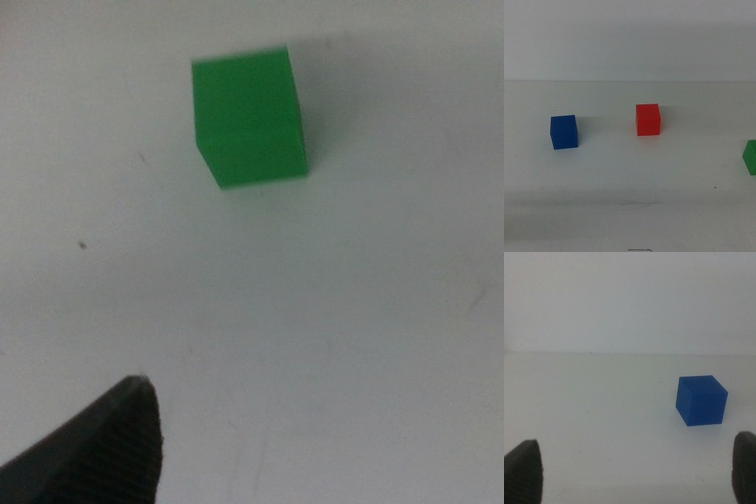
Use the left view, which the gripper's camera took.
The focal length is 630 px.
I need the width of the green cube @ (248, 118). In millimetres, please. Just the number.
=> 53
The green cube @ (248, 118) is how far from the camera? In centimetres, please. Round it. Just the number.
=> 32
